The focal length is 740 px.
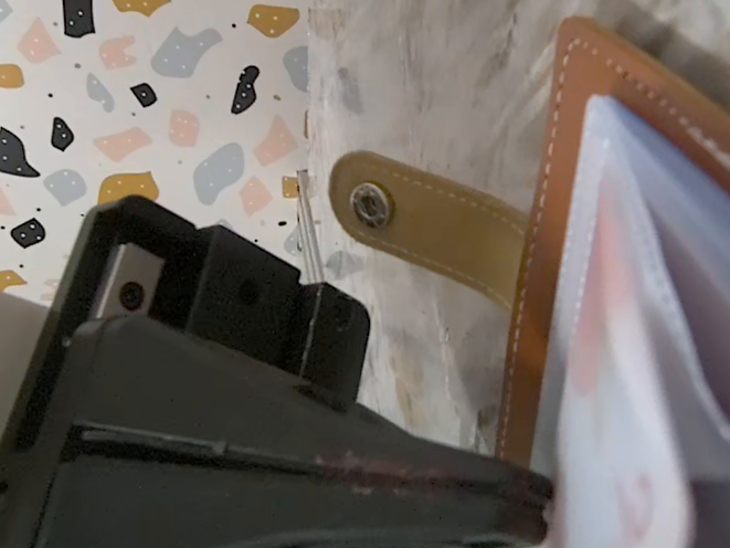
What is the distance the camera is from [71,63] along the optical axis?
632mm

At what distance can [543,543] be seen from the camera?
0.109m

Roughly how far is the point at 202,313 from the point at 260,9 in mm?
501

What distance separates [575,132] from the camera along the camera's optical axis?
10.3 centimetres

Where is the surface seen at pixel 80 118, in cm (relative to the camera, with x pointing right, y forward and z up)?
(-22.8, 65.7, 12.3)

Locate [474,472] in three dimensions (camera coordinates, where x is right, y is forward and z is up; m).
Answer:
(0.017, 0.109, -0.027)

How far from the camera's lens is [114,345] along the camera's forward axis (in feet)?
0.462

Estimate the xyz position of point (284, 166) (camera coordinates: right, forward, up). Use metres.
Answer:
(-0.067, 0.696, 0.094)

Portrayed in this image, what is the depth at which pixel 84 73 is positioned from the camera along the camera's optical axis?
63.7cm

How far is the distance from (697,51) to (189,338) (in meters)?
0.094

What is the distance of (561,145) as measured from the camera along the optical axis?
0.353 ft

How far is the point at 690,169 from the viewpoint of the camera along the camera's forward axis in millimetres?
75

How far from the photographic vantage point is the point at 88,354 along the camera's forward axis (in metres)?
0.144

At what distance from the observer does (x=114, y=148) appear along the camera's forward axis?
2.203ft
